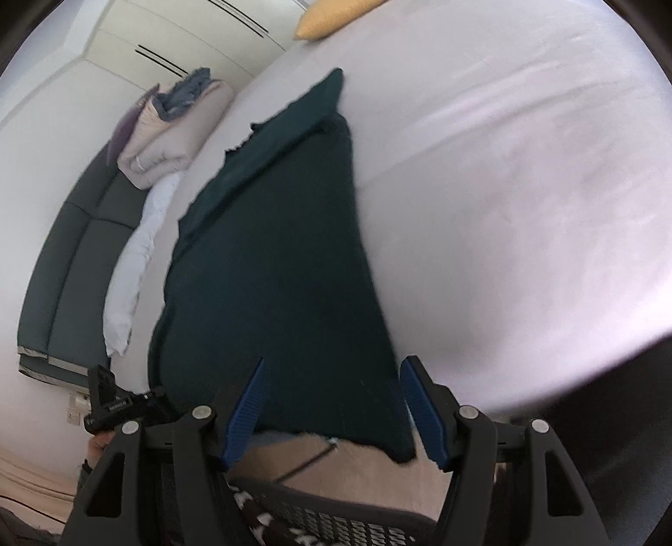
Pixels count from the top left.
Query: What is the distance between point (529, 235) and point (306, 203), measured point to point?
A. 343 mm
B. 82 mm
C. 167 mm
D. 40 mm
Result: C
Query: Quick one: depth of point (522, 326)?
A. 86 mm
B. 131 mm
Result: A
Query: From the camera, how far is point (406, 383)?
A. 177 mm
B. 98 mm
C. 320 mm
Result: B
